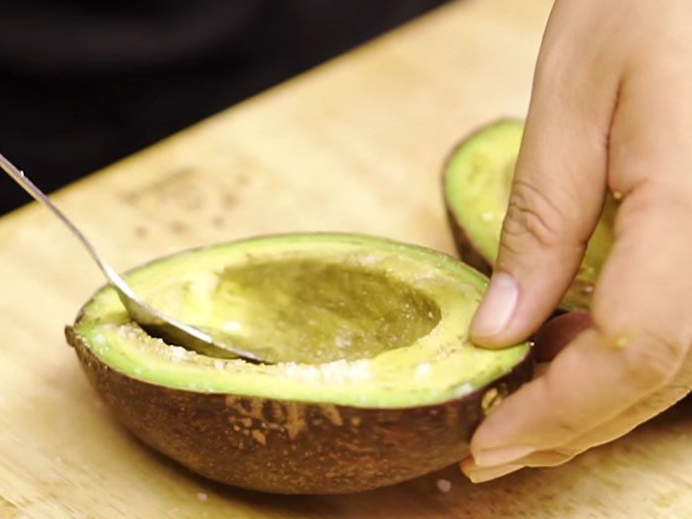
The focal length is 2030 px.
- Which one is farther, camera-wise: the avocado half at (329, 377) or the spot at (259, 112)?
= spot at (259, 112)
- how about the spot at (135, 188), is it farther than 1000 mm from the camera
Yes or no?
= no
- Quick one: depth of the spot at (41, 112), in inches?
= 27.0
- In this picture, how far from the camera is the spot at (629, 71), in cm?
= 46.3
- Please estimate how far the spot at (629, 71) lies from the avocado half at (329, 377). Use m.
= 0.098
